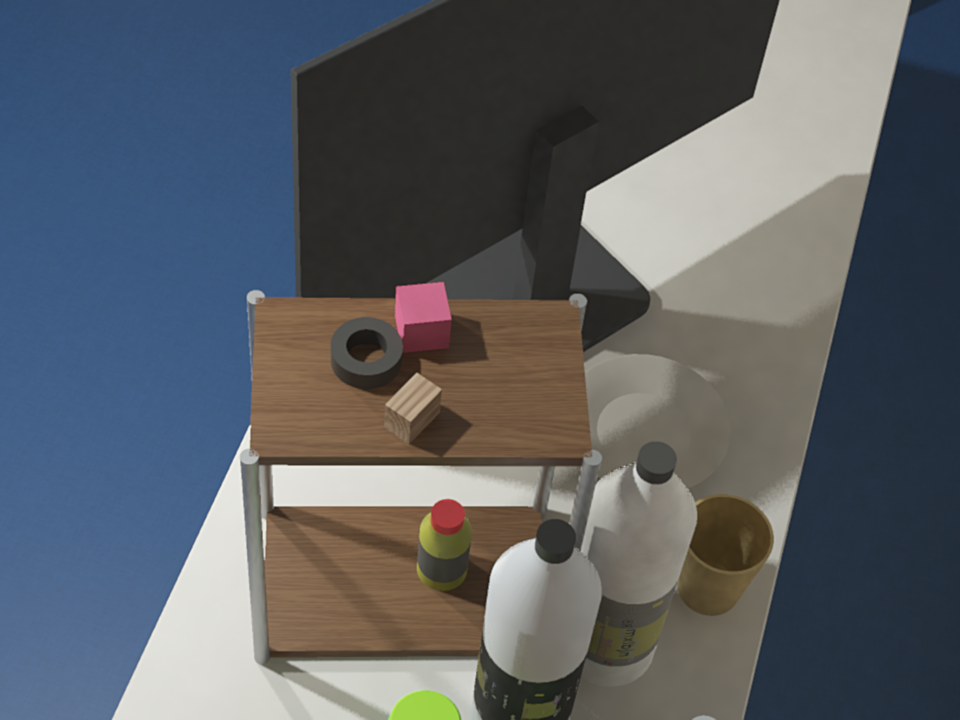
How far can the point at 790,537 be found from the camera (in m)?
2.524

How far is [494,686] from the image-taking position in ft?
4.812

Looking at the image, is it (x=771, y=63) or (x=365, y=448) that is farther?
(x=771, y=63)

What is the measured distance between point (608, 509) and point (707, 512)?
0.767 feet

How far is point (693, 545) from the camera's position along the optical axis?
1654 millimetres

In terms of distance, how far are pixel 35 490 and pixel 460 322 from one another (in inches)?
48.95

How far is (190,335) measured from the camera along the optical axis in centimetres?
266.0

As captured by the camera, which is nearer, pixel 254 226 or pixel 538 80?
pixel 538 80

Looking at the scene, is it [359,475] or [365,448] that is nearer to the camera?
[365,448]

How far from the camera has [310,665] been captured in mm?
1595

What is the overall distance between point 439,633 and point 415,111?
473 millimetres

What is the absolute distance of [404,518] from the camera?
66.02 inches

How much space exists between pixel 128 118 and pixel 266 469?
1441 mm

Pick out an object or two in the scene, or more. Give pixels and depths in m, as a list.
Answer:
- monitor (502, 142): 1.598 m

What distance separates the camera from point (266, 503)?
1.658 metres

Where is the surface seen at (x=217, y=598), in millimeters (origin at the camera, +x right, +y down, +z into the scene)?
(-240, 218, 1628)

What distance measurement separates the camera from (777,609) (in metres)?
2.454

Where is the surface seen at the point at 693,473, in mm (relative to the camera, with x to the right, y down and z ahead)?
(207, 110, 1727)
